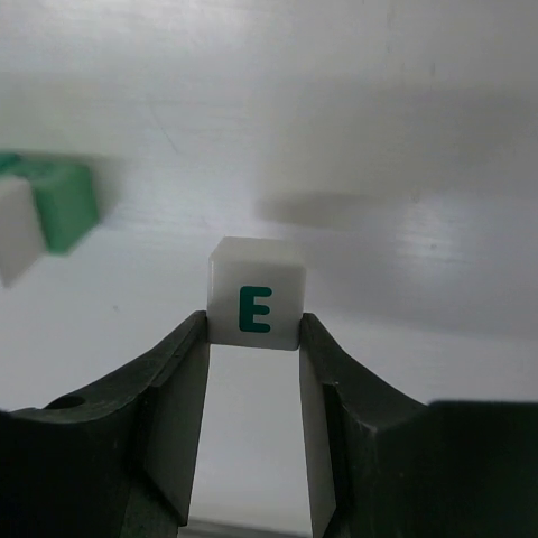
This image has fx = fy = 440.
1. With the camera's rightward direction counted as positive, is the sideways correction the gripper needs to line up with the teal-green cube near column 63, row 189 positive or negative?
negative
2. Cropping away the lower part of the picture bit by bit, which of the teal-green cube near column 63, row 189 or the white cube near column 257, row 275 is the last to remain?
the teal-green cube
3. Knock the teal-green cube near column 63, row 189 into the white cube near column 257, row 275: which way does the white cube near column 257, row 275 go on camera, left or right?
right
